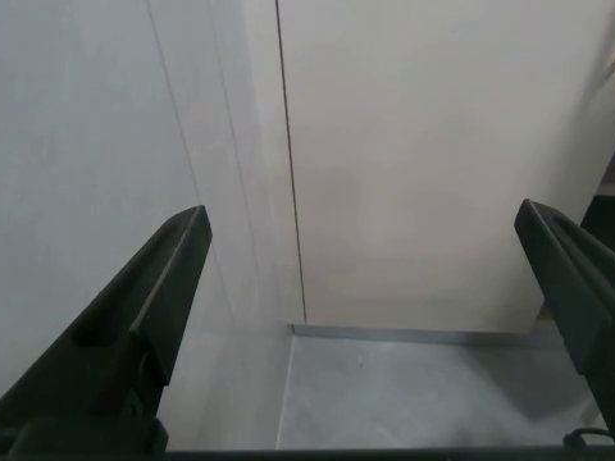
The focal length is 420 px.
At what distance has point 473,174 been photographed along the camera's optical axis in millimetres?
525

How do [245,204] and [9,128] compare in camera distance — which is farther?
[245,204]

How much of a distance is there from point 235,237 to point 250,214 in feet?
0.20

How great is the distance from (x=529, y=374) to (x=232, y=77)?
0.75 meters

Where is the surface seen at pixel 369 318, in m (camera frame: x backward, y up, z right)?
(-0.738, -0.156, 0.112)

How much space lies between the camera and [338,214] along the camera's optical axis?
588 mm

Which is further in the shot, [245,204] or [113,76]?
[245,204]

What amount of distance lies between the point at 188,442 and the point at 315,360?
51.5cm

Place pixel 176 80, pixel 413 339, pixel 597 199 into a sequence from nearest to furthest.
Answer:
pixel 176 80
pixel 597 199
pixel 413 339

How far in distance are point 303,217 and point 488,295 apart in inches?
13.26

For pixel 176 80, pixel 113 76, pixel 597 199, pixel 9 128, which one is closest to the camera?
pixel 9 128

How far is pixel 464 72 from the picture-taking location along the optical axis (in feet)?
1.45

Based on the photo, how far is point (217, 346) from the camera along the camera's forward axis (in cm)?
37.9

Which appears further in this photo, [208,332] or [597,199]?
[597,199]

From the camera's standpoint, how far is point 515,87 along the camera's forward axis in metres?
0.45

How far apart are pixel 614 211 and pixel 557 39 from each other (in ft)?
0.92

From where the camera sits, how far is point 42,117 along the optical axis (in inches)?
6.64

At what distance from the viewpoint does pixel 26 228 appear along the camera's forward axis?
16.2 centimetres

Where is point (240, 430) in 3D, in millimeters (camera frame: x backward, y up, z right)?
(-464, -222, -74)

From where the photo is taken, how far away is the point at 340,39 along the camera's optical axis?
440 mm

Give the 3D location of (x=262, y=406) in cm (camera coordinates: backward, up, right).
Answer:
(-57.2, -24.0, -6.1)

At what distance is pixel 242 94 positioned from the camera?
1.442ft

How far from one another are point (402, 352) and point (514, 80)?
56.0 centimetres
